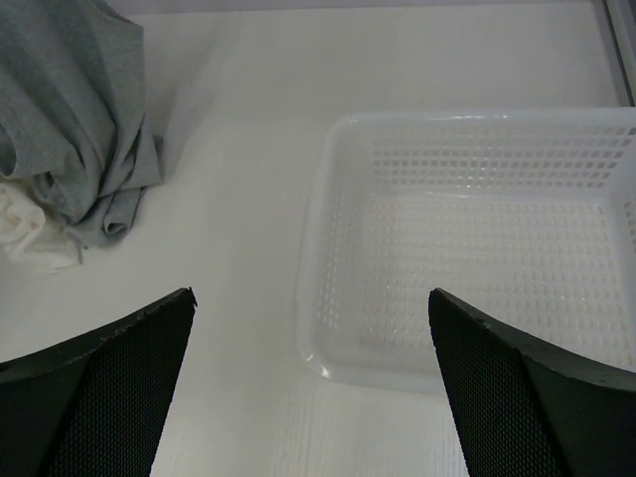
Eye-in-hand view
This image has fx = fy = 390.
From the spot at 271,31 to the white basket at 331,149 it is 355 mm.
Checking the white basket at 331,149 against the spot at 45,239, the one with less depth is the white basket at 331,149.
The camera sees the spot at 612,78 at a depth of 496 mm.
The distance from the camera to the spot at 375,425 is 375 mm.
